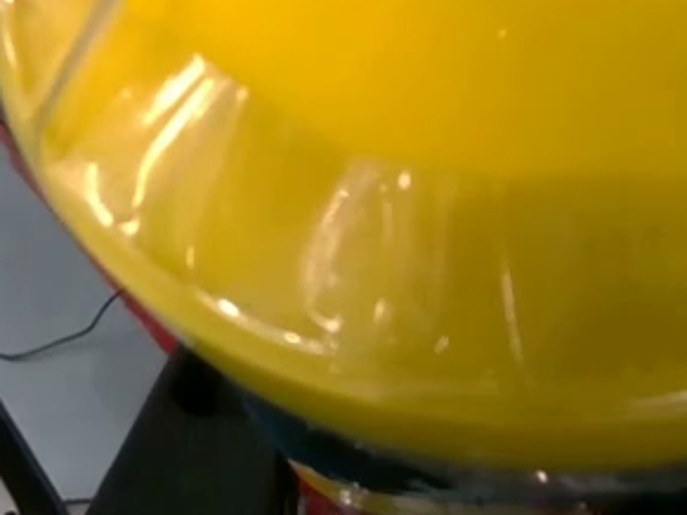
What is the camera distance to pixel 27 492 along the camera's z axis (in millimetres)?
453

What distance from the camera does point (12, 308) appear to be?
4.505 feet

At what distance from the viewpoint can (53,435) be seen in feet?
4.061

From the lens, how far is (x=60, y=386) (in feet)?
4.189
